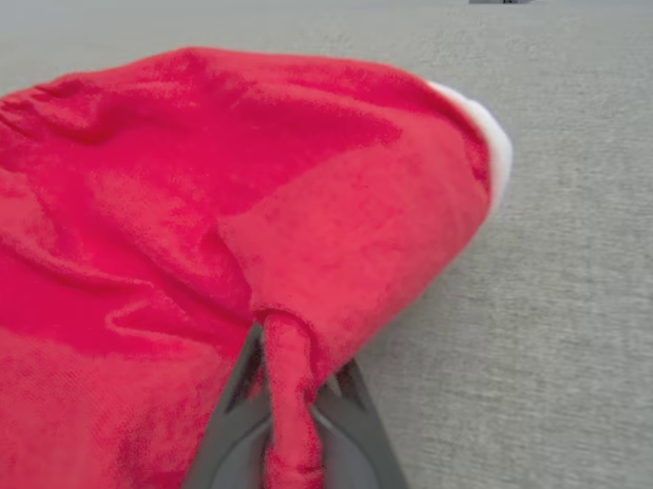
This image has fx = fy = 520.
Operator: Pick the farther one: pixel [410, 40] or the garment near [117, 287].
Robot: Pixel [410, 40]
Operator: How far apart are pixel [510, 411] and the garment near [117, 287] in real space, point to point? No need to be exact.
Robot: Around 9 cm
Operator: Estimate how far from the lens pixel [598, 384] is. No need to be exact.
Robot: Around 12 cm
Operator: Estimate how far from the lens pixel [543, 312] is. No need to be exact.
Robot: Around 14 cm
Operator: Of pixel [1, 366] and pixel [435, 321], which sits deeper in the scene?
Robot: Pixel [435, 321]
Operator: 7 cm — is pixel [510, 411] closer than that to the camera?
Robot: No
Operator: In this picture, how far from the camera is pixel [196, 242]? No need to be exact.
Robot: Around 12 cm
